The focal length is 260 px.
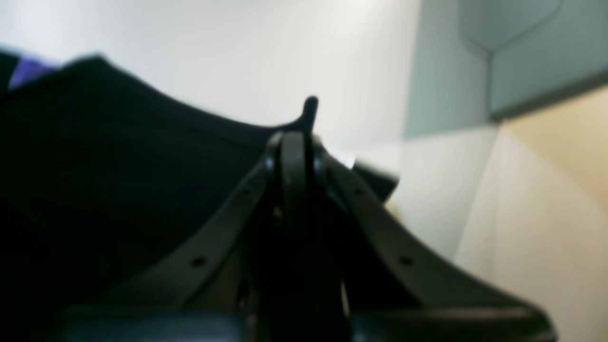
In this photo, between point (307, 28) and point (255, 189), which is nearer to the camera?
point (255, 189)

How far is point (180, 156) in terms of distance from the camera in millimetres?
174

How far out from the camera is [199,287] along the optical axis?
1.97 inches

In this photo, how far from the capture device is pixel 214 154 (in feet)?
0.598

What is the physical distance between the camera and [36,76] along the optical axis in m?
0.158

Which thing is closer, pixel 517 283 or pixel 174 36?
pixel 174 36

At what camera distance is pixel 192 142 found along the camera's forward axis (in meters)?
0.179

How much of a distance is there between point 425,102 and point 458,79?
7.5 cm

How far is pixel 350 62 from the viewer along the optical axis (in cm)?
26.6

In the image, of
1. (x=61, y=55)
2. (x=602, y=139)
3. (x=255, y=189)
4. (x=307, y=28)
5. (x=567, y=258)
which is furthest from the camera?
(x=602, y=139)

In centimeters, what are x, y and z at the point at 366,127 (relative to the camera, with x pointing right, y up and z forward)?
(6.1, 4.4, 25.6)

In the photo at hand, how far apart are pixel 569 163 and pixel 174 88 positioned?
1.780ft

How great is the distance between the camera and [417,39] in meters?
0.314

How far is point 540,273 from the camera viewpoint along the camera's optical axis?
0.313 metres

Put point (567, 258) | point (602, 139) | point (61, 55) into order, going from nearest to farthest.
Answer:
point (61, 55), point (567, 258), point (602, 139)

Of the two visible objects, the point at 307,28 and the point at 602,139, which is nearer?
the point at 307,28

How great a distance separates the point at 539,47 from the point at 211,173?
1.278 feet

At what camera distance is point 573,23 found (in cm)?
27.3

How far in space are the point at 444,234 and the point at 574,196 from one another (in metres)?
0.282

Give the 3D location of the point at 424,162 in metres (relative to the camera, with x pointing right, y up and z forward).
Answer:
(0.127, 0.010, 0.276)

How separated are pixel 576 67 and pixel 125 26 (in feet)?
1.350

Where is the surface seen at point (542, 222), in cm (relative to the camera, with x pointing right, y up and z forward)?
(30.8, -6.6, 33.4)
